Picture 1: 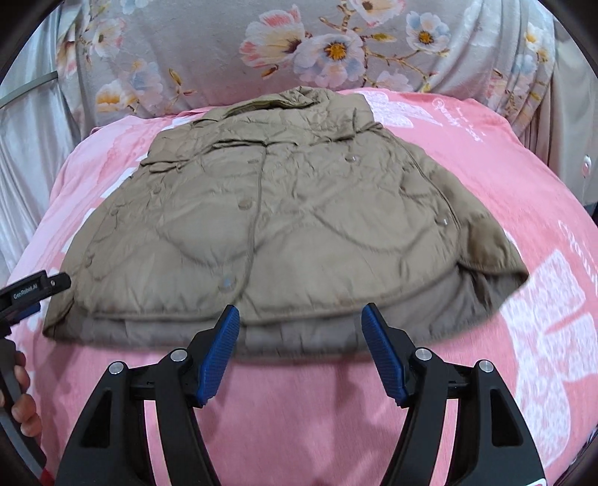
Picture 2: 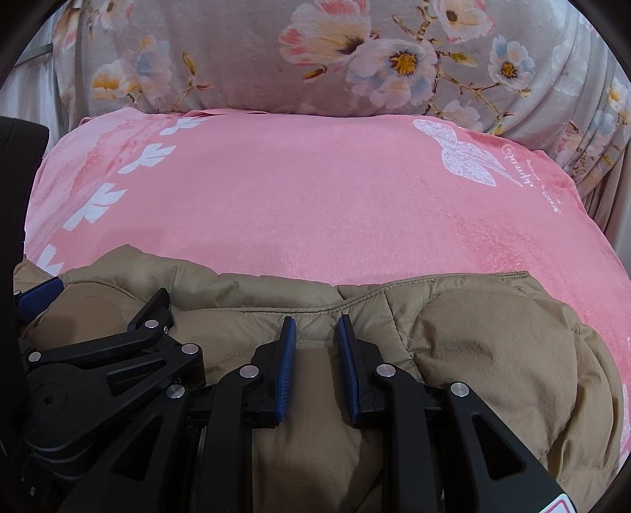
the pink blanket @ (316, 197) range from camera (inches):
9.9
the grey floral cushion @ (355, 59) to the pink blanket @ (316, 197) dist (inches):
14.9
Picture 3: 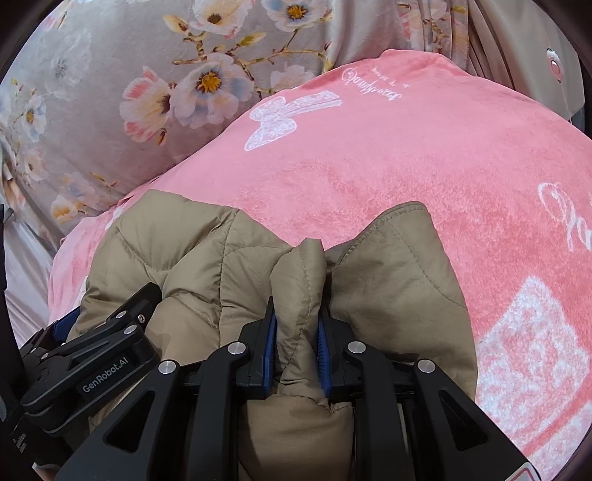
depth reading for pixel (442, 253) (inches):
3.4
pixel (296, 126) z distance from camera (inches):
14.5
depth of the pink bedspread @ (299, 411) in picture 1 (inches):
4.5
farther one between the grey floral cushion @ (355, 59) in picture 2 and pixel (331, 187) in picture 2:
grey floral cushion @ (355, 59) in picture 2
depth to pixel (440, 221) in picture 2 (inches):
9.2
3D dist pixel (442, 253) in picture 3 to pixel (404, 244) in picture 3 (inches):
0.7
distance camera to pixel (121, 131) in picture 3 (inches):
17.1
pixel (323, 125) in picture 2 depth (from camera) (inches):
15.9
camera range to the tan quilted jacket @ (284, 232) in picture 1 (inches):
6.8
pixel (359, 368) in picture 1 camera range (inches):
5.1
